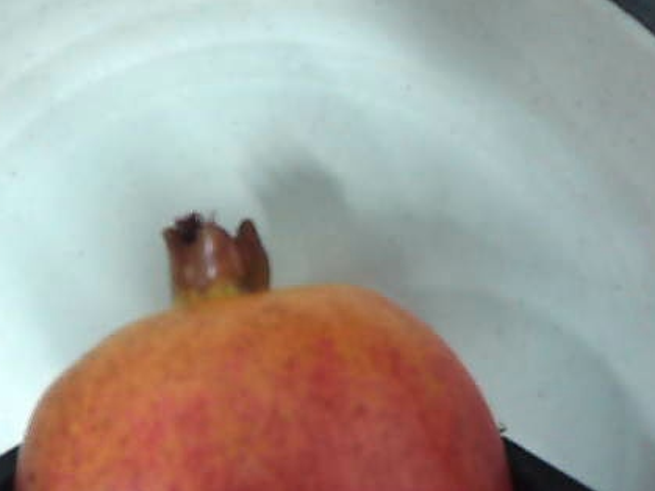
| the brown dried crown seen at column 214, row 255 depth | 10 cm |
